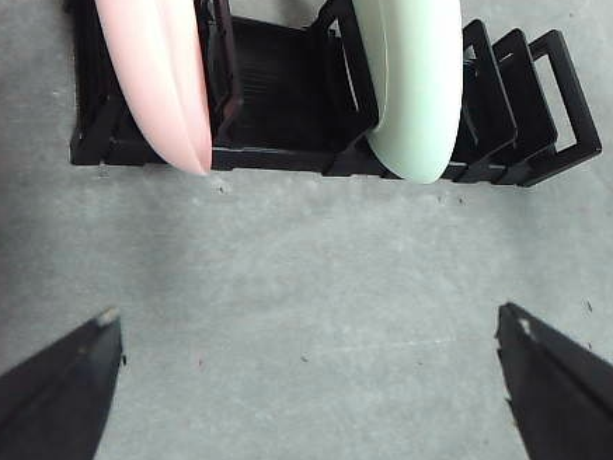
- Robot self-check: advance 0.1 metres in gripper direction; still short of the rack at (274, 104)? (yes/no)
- Yes
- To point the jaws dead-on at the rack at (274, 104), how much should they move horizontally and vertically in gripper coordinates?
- Left by 0.028 metres, then down by 0.043 metres
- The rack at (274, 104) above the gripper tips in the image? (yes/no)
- Yes
